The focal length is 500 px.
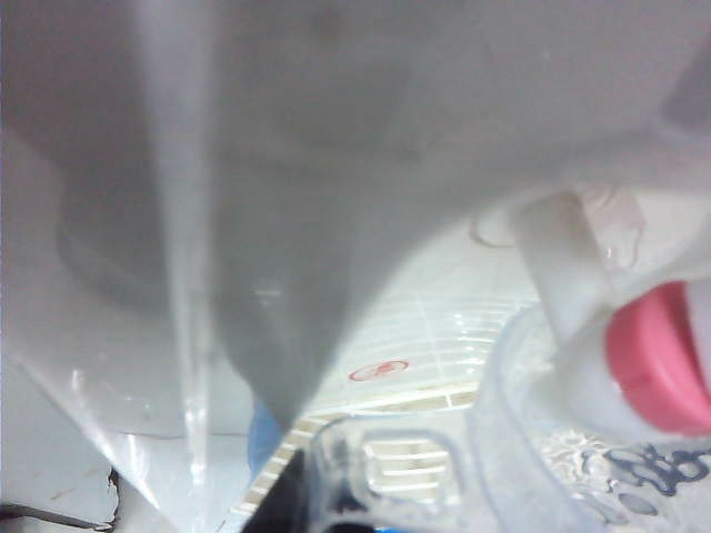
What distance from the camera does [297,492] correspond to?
83 mm

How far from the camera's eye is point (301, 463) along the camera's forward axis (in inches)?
3.51

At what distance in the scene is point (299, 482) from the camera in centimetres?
8.5
